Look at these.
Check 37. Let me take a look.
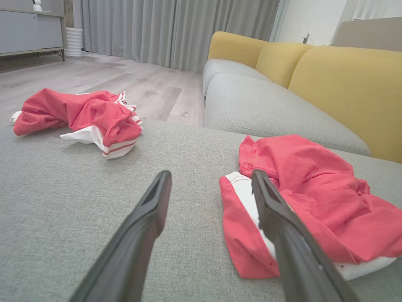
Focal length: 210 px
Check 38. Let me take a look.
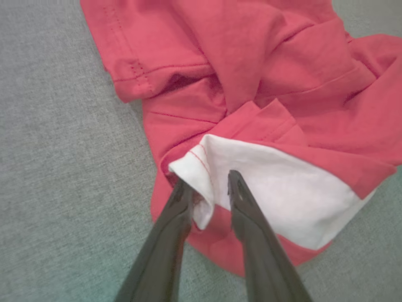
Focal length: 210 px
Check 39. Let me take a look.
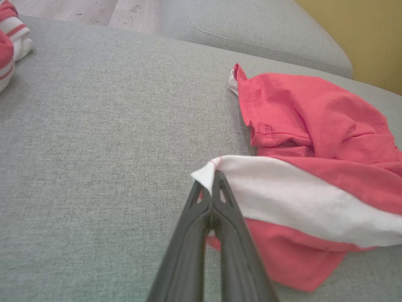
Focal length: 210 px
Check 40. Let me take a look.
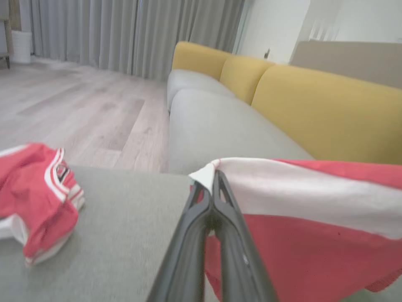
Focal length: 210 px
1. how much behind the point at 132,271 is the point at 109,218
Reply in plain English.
The depth of the point at 109,218 exceeds that of the point at 132,271 by 2.5 in.
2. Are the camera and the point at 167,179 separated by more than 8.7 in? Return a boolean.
true
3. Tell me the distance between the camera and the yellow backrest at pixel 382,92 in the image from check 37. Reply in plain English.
The range from the camera to the yellow backrest at pixel 382,92 in the image from check 37 is 28.8 in.
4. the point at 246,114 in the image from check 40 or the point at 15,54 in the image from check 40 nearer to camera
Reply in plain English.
Of the point at 15,54 in the image from check 40 and the point at 246,114 in the image from check 40, the one nearer the lens is the point at 246,114 in the image from check 40.
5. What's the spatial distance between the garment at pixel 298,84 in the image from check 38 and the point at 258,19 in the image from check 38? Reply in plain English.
Between the garment at pixel 298,84 in the image from check 38 and the point at 258,19 in the image from check 38, the distance is 1.8 in.
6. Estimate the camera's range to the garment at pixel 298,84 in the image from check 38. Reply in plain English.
The distance from the camera to the garment at pixel 298,84 in the image from check 38 comes out to 5.1 in.
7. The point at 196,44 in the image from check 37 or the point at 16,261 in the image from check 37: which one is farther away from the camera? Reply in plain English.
As for the point at 196,44 in the image from check 37 and the point at 16,261 in the image from check 37, the farther away is the point at 196,44 in the image from check 37.
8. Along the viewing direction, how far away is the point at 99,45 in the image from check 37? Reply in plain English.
Along the camera's viewing axis, the point at 99,45 in the image from check 37 is 137.6 in out.
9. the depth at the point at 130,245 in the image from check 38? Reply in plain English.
In camera coordinates, the point at 130,245 in the image from check 38 has a depth of 4.1 in.
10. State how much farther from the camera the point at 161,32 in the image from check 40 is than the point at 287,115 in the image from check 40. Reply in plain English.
The point at 161,32 in the image from check 40 is more remote from the camera than the point at 287,115 in the image from check 40 by 83.4 in.
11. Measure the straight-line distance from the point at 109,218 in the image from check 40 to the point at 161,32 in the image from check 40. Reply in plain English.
In the real scene, the point at 109,218 in the image from check 40 and the point at 161,32 in the image from check 40 are separated by 140.7 in, point to point.
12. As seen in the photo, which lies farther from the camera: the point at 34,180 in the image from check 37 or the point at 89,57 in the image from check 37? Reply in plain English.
Looking at the point at 34,180 in the image from check 37 and the point at 89,57 in the image from check 37, the one further back is the point at 89,57 in the image from check 37.
